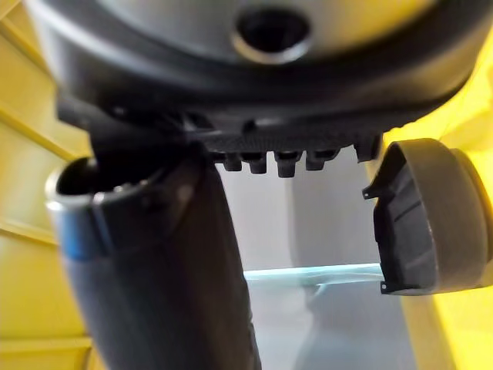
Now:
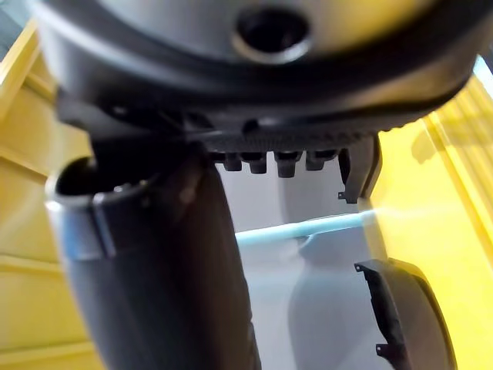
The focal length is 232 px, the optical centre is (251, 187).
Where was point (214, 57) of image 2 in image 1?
moved
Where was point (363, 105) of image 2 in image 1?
moved
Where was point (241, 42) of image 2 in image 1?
moved
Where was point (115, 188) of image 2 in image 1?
on the gripper
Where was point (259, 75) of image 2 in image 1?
on the gripper
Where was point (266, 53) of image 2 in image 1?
moved
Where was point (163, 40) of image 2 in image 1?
moved
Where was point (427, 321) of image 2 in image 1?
out of view
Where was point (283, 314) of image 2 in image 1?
out of view
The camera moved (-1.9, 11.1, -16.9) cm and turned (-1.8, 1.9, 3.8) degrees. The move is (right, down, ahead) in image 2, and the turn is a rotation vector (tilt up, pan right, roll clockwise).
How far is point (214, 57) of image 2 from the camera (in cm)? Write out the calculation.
Same point in image 1: it moved, so can't triangulate
Depth ≈ 7.8 cm
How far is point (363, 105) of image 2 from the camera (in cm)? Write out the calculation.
Same point in image 1: it moved, so can't triangulate
Depth ≈ 4.7 cm
